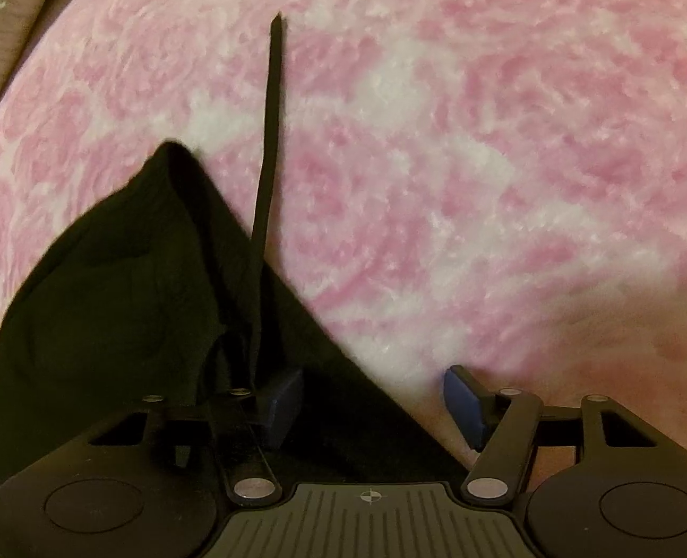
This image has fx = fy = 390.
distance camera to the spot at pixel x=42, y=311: 204 mm
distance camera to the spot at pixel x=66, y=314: 197 mm
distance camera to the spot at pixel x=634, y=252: 128 mm
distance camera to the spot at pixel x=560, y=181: 142 mm
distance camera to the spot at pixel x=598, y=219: 135 mm
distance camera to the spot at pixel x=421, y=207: 160 mm
